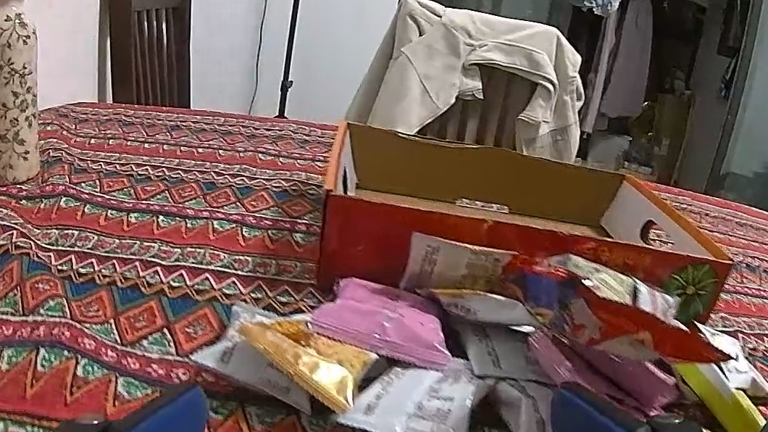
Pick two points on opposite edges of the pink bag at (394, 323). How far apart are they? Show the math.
Real span ≈ 6.5 cm
Edge pixels: (330, 303), (444, 339)
Span in the image = √((444 − 330)² + (339 − 303)²) = 120 px
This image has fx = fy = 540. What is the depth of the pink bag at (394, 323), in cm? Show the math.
Depth = focal length × real span / span in the image = 540 × 6.5 / 120 = 29.2 cm
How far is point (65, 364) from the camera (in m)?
0.239
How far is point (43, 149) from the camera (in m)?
0.526
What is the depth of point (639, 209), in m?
0.527
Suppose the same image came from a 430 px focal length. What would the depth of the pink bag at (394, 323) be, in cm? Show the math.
Depth = focal length × real span / span in the image = 430 × 6.5 / 120 = 23.3 cm
